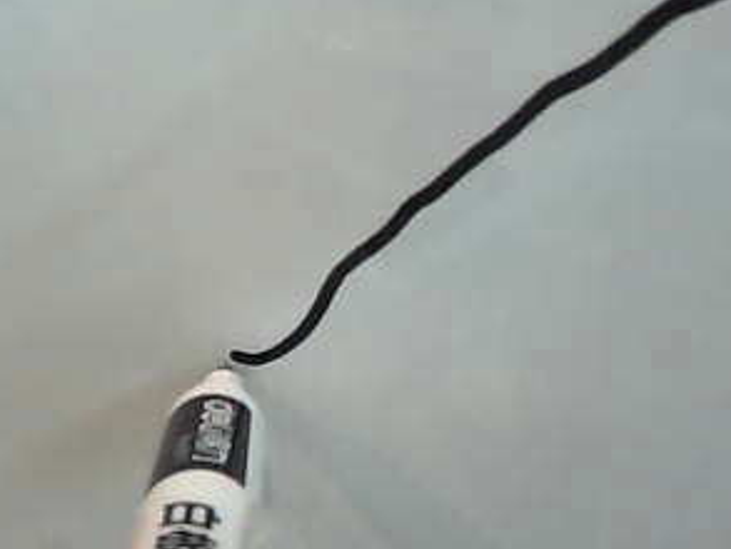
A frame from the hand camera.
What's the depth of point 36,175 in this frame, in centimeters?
20.6 cm.
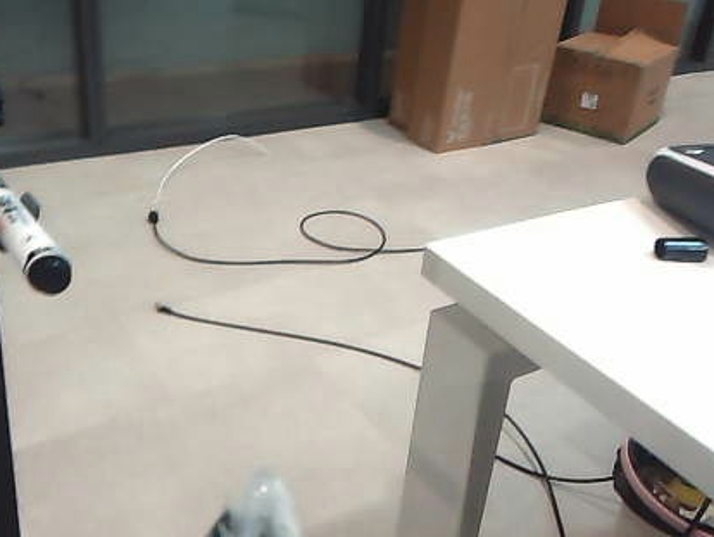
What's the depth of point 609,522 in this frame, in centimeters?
131.9 cm.
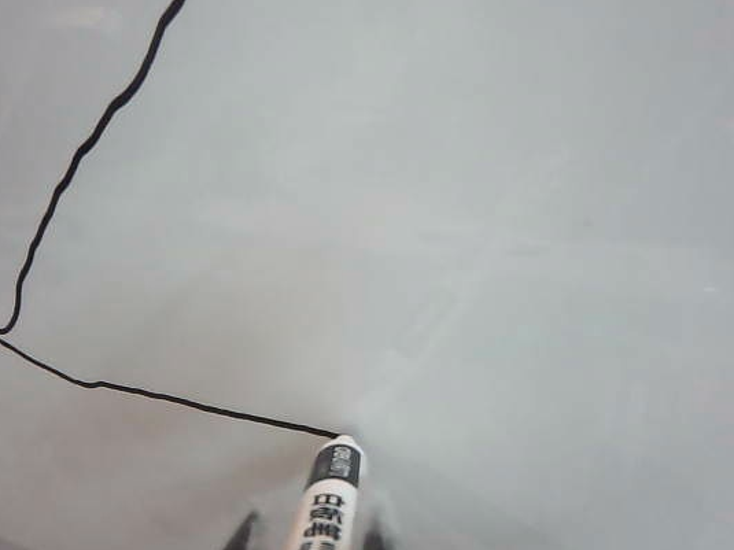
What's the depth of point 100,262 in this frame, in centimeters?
20.7 cm.
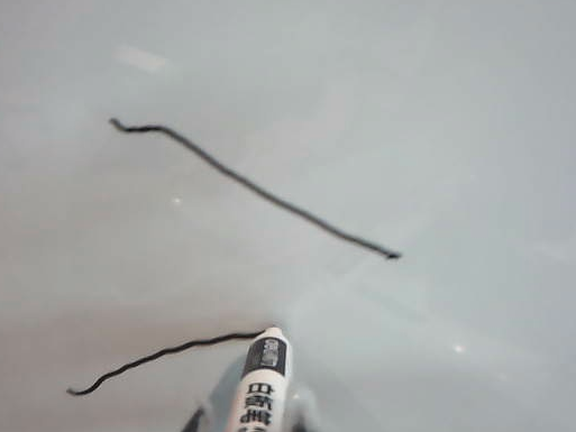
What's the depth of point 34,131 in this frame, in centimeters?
23.3 cm.
